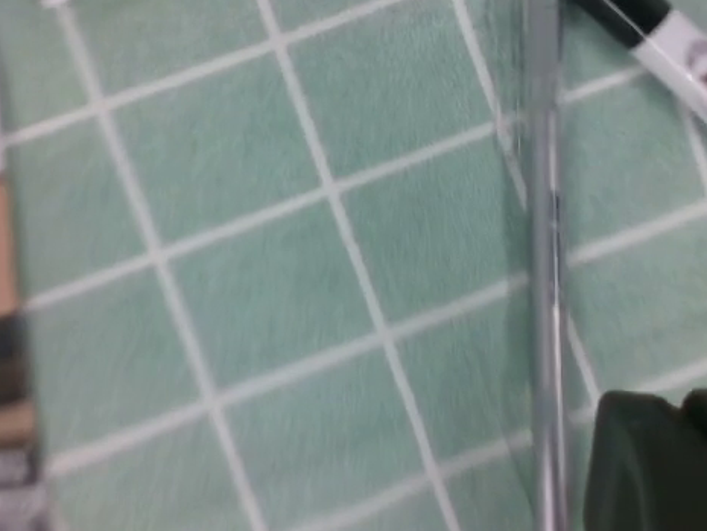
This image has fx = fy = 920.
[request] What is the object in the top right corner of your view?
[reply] It looks like a marker or pen with a black end and a white body.
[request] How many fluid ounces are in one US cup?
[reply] There are 8 US fluid ounces in one US cup.
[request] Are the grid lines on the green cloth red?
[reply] No, they're white.
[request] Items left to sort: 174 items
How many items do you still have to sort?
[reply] 174 items
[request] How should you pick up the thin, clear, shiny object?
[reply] Gently, without squeezing too hard.
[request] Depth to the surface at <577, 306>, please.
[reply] Approximately 23.8 cm.
